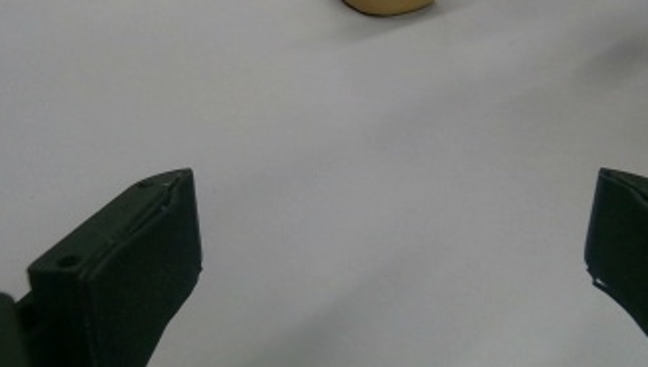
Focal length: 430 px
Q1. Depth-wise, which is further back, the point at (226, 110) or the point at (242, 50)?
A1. the point at (242, 50)

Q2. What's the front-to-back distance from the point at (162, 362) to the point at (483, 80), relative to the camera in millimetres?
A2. around 119mm

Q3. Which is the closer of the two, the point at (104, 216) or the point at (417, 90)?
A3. the point at (104, 216)

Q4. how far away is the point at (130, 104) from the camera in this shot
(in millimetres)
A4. around 222mm

